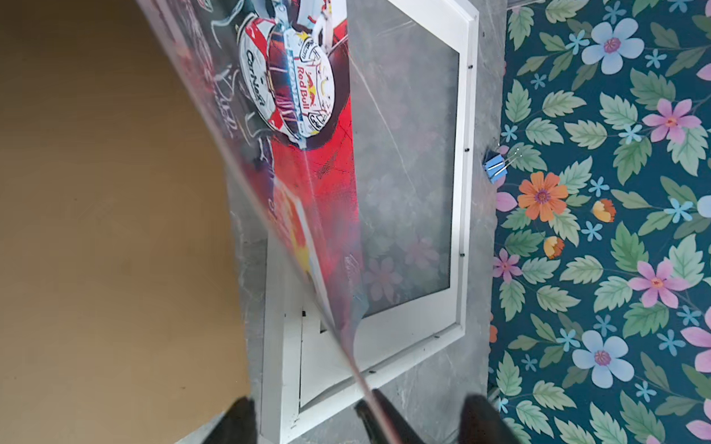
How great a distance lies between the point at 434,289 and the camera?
0.532 metres

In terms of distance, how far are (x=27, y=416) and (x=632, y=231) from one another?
0.765 meters

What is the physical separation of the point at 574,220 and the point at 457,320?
1.026 feet

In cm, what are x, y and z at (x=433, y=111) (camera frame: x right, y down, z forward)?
(10.4, -13.9, 50.0)

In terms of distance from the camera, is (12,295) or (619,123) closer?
(12,295)

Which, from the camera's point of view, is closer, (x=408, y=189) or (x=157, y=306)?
(x=157, y=306)

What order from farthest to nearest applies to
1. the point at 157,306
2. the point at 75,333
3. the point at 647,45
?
the point at 647,45, the point at 157,306, the point at 75,333

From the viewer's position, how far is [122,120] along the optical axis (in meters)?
0.222

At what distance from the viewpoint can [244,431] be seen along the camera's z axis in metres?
0.088

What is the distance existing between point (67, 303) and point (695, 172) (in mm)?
776

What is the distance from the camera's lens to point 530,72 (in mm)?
717

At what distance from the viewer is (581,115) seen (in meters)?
0.665

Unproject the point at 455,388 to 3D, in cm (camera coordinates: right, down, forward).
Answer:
(15.9, 24.4, 60.7)

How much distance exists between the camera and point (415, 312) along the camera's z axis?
473 mm

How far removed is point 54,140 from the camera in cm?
19.9

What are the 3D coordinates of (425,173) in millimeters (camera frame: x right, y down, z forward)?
(91, -60, 494)

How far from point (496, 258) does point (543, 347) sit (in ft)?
0.572

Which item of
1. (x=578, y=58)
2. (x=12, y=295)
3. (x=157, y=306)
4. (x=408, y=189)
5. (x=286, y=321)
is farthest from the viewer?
(x=578, y=58)

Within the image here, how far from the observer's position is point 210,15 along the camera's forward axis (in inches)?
5.65

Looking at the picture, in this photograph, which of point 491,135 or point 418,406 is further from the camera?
point 491,135

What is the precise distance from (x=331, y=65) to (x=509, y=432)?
0.163 metres

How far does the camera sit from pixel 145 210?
9.30 inches

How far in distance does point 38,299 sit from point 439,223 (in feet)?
1.432
